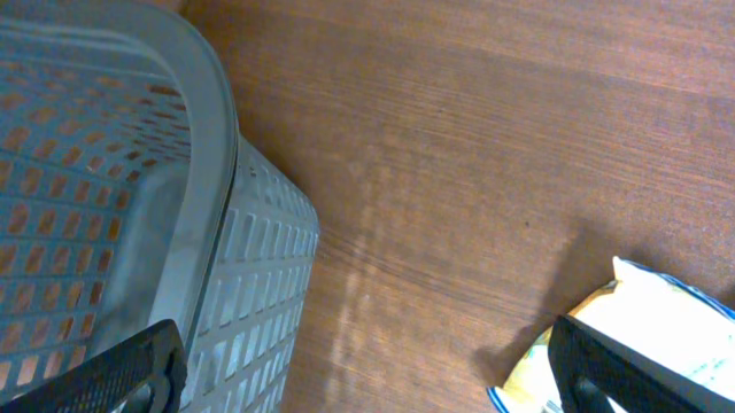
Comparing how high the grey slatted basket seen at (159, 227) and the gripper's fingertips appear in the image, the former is higher.
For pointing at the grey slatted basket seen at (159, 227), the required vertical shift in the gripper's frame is down.
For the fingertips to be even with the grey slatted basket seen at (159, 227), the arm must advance 302 mm.
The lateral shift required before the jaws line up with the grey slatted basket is 242 mm left.
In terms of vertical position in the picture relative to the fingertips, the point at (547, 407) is further down.
